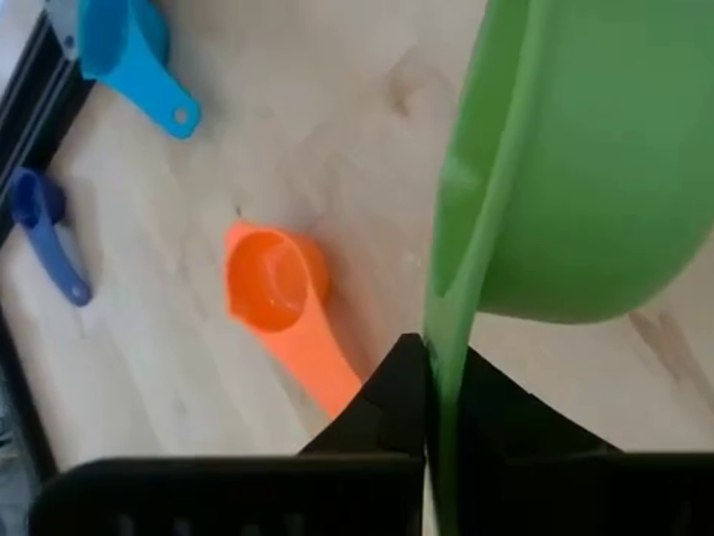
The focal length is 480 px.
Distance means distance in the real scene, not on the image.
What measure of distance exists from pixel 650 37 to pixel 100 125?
1.413ft

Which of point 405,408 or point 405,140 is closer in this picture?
point 405,408

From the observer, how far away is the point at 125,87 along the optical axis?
0.327m

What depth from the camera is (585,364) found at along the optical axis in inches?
7.84

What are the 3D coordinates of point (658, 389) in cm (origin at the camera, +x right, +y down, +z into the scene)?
(12.0, 4.8, 18.3)

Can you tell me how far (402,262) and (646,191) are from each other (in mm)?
180

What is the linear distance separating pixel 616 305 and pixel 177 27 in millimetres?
364

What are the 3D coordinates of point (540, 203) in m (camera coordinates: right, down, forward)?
(0.028, -0.010, 0.072)

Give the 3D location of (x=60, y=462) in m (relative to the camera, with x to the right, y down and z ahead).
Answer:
(-0.279, 0.183, 0.467)

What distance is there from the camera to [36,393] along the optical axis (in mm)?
489

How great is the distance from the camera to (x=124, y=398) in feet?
1.322

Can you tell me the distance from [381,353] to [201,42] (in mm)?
244

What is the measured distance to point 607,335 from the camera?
194 millimetres

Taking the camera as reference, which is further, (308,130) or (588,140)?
(308,130)

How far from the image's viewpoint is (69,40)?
1.259 feet

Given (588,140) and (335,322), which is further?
(335,322)

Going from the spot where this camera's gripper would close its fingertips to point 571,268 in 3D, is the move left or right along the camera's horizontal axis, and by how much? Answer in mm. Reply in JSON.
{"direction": "right", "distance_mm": 17}

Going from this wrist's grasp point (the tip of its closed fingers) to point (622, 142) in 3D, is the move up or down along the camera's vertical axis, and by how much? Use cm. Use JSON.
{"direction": "up", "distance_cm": 3.9}

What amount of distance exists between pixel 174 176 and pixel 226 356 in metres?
0.135

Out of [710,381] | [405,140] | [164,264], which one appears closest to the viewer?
[710,381]

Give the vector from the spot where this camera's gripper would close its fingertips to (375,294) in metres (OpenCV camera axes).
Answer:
(-0.007, -0.006, 0.151)

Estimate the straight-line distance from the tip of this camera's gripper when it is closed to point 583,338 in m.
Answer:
0.121

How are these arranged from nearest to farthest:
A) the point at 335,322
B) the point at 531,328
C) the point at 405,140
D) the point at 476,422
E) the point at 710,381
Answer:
the point at 476,422 → the point at 710,381 → the point at 531,328 → the point at 405,140 → the point at 335,322

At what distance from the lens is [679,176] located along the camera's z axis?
2.78 inches

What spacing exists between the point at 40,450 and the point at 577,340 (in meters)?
0.497

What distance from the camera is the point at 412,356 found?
0.290 ft

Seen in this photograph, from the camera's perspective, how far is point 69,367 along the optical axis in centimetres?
45.1
